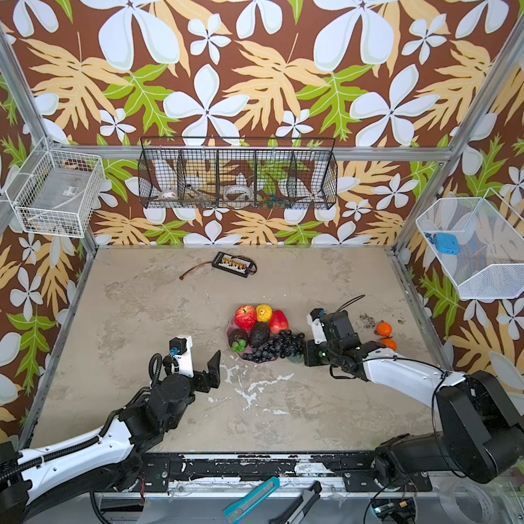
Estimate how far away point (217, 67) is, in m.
0.781
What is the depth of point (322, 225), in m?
1.192
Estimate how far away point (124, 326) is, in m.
1.011
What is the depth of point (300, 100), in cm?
84.4
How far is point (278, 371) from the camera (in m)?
0.916
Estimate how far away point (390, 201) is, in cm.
110.6
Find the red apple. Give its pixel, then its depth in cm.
(245, 317), 94.3 cm
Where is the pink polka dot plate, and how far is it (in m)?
(239, 353), 0.926 m
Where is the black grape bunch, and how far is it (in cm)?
(266, 352), 90.4 cm
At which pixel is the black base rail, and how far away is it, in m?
(151, 472), 0.755 m
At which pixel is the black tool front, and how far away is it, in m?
(304, 505), 0.713 m
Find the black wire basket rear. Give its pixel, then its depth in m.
(219, 173), 0.985 m
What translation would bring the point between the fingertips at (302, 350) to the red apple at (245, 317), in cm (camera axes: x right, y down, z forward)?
-16.3, -9.2, 1.9
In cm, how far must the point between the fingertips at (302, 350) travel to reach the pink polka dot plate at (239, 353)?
18.3
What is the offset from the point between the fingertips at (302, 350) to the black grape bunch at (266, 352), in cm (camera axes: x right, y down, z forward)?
-10.6, 0.2, -2.1
